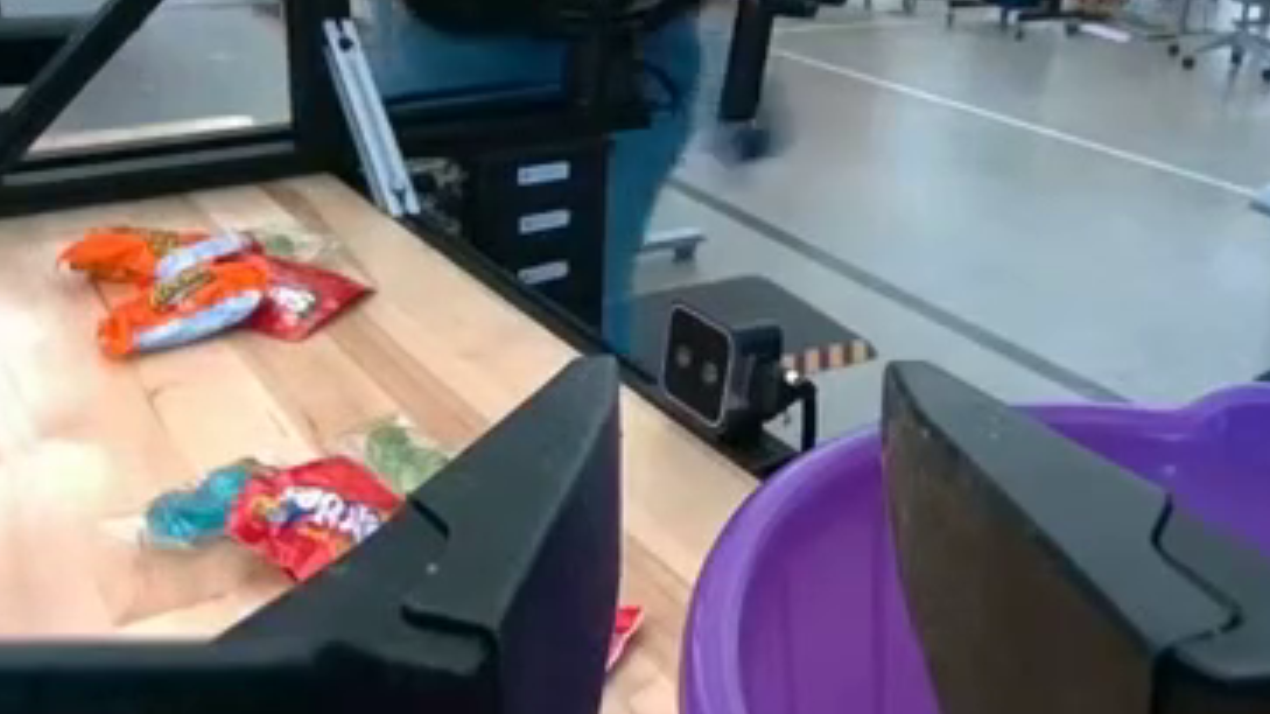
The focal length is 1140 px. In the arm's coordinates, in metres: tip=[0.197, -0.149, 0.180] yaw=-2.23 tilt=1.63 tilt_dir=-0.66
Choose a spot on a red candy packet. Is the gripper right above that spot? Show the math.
Red candy packet: at (320, 502)
Spot straight below the gripper: below the picture
Gap right in the picture ≈ -0.116 m
Gap up in the picture ≈ 0.249 m
Picture right, in the arm's axes = (cos(yaw), sin(yaw)) = (cos(-2.23), sin(-2.23)) = (-0.612, -0.790)
Picture up, in the arm's axes = (-sin(yaw), cos(yaw)) = (0.790, -0.612)
Move = gap right × picture right + gap up × picture up = -0.116 × (-0.612, -0.790) + 0.249 × (0.790, -0.612) = (0.268, -0.061) m
New position = tip + move = (0.197, -0.149) + (0.268, -0.061) = (0.465, -0.210) m
Length of the move = √(0.268² + (-0.061)²) = 0.275 m
Lined up (within 0.02 m)? 0.275 ≥ 0.02, so no
